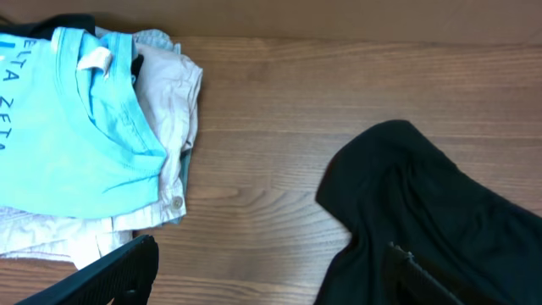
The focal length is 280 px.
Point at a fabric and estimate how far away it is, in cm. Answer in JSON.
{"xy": [95, 166], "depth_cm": 28.0}
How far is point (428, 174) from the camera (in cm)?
37.9
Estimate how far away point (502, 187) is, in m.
0.386
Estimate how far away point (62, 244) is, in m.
0.318
